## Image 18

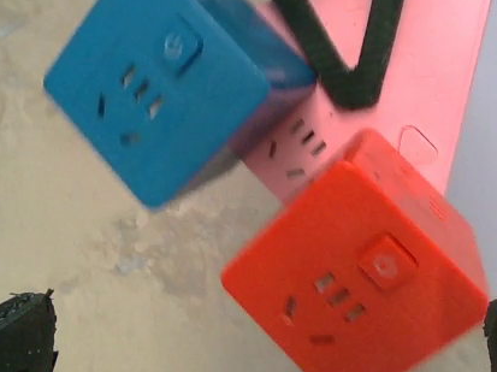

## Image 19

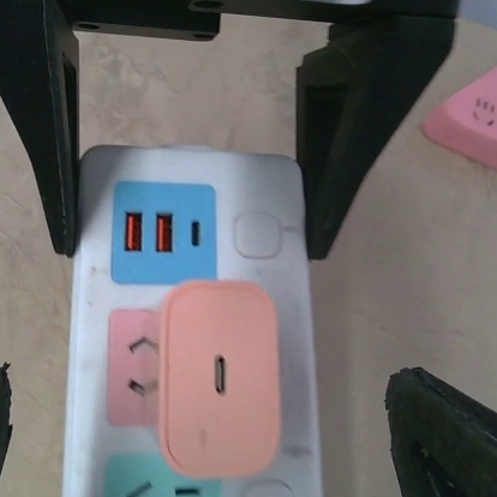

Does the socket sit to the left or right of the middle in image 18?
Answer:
right
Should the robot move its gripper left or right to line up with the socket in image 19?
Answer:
left
